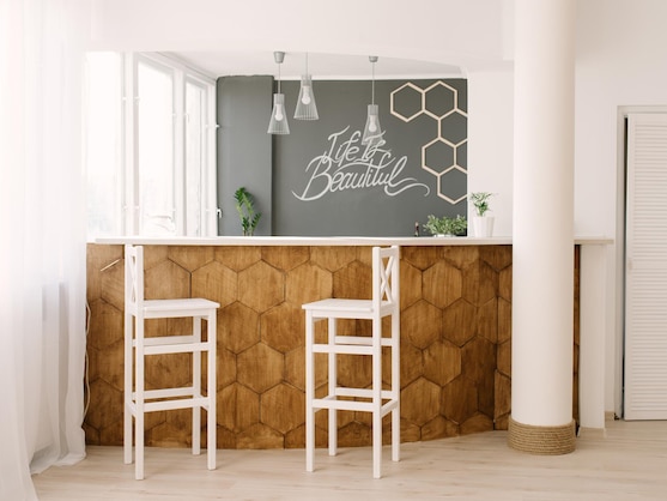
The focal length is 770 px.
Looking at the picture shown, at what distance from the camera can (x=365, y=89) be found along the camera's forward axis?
703 centimetres

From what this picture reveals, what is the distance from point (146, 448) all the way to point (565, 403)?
221 centimetres

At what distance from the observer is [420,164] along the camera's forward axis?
6984mm

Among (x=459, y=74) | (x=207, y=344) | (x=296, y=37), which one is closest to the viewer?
(x=207, y=344)

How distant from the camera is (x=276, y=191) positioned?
7139 mm

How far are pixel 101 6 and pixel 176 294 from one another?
5.76ft

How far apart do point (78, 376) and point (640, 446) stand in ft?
9.82

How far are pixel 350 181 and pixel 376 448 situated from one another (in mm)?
3845

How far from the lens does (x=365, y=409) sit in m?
3.55

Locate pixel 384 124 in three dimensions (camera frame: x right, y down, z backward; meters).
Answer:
(0.47, -1.15, -7.00)

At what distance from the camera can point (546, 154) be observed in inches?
156

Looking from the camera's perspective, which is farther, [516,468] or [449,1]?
[449,1]

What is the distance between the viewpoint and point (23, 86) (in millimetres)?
3336

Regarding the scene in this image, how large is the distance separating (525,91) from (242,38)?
5.34 feet

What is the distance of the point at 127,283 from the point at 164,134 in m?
2.70

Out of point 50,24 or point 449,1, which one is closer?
point 50,24

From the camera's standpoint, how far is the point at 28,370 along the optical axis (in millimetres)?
3499

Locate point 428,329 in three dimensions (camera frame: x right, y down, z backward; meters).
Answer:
(0.52, 0.43, -4.17)

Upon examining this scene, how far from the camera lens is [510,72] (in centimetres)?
506

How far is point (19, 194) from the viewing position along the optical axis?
3332mm

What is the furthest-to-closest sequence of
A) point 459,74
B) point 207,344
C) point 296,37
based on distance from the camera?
point 459,74 > point 296,37 > point 207,344

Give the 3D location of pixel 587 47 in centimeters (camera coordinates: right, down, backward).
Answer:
(161, -129, -484)

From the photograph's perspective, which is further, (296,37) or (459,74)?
(459,74)
